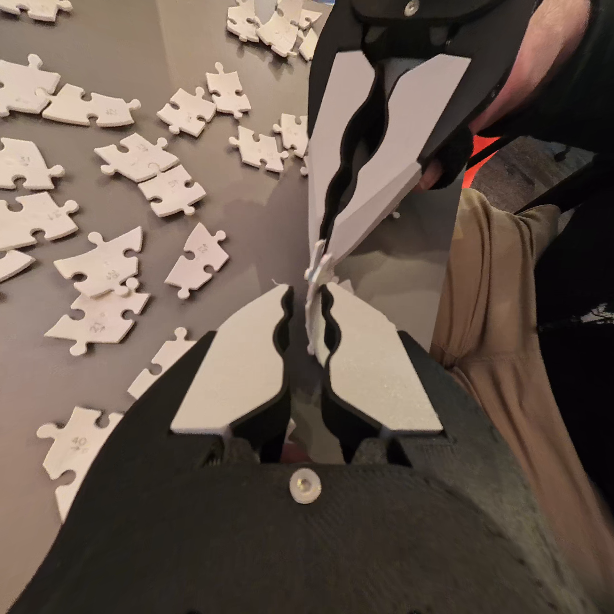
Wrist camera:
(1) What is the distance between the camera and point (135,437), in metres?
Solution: 0.061 metres
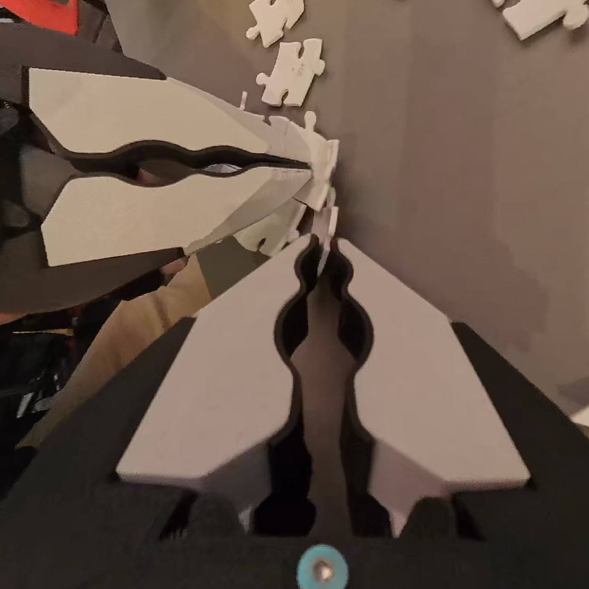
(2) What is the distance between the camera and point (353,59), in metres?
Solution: 0.158 metres
